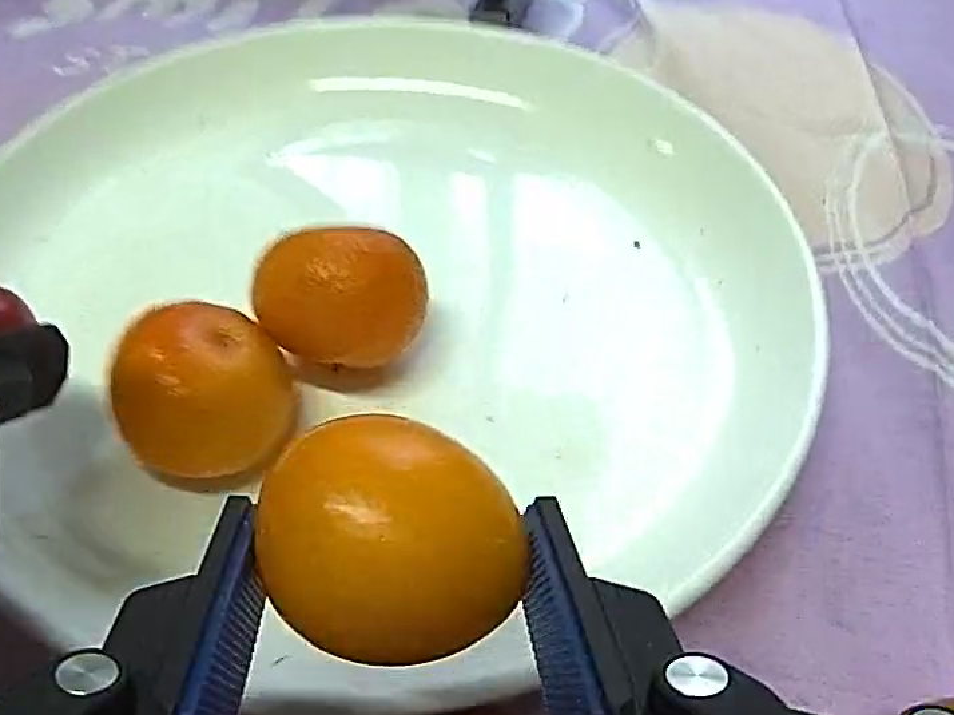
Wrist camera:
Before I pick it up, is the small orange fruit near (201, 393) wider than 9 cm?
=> Nope
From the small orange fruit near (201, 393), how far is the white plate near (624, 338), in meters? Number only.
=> 0.118
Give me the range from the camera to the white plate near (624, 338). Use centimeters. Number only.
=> 22.5
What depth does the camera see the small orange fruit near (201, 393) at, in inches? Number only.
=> 6.9
